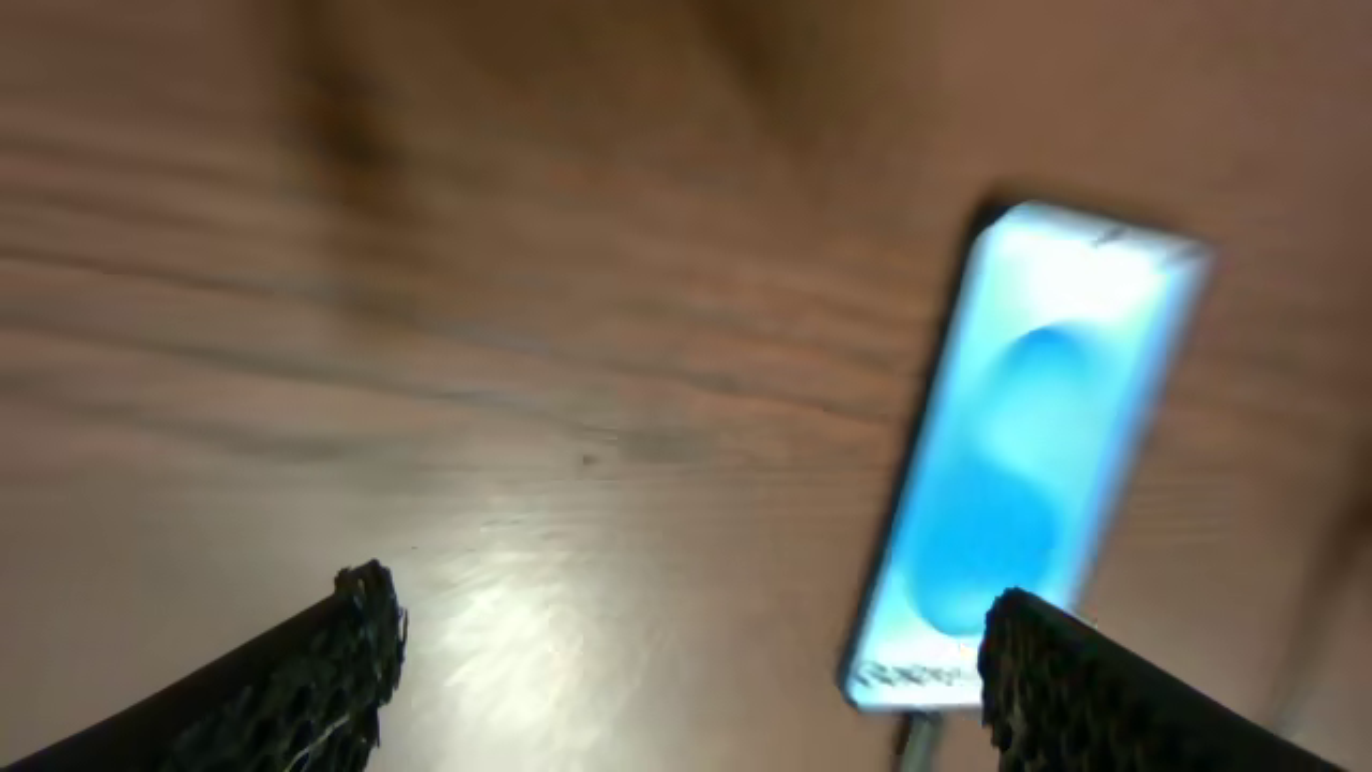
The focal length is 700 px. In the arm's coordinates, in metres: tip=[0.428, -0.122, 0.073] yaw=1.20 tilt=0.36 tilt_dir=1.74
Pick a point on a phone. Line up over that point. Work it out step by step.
Phone: at (1079, 286)
Spot straight below the gripper: (579, 432)
Gap right in the image ≈ 0.139 m
Gap up in the image ≈ 0.034 m
Image right, in the arm's axes = (cos(yaw), sin(yaw)) = (cos(1.20), sin(1.20)) = (0.362, 0.932)
Image up, in the arm's axes = (-sin(yaw), cos(yaw)) = (-0.932, 0.362)
Move = gap right × image right + gap up × image up = 0.139 × (0.362, 0.932) + 0.034 × (-0.932, 0.362) = (0.019, 0.142) m
New position = tip + move = (0.428, -0.122) + (0.019, 0.142) = (0.447, 0.020) m
Length of the move = √(0.019² + 0.142²) = 0.143 m
Already lined up (within 0.02 m)? 0.143 ≥ 0.02, so no
